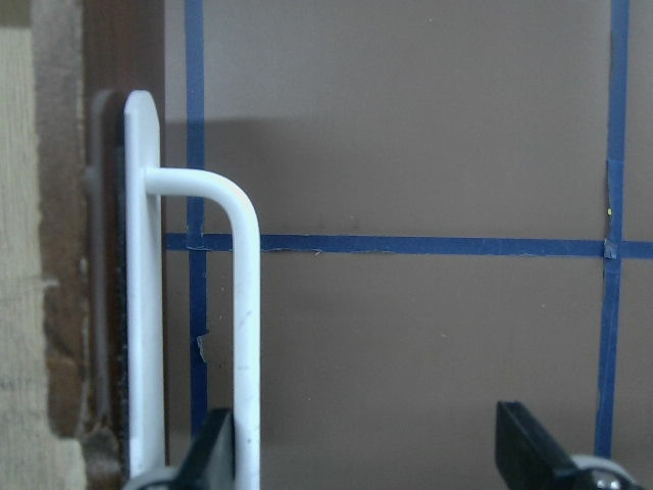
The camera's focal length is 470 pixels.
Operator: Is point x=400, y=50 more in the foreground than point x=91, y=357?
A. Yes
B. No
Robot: B
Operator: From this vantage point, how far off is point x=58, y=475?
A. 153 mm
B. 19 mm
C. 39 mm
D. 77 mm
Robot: A
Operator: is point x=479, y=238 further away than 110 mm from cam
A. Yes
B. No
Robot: A
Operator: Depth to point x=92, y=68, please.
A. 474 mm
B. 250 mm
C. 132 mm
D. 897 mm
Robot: C
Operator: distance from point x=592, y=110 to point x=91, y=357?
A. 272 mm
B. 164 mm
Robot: A
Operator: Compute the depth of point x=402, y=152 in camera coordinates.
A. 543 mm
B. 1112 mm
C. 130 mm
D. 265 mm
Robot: D
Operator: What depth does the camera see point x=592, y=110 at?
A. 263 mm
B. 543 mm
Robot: A
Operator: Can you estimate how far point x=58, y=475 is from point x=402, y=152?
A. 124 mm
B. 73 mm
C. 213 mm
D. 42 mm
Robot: C
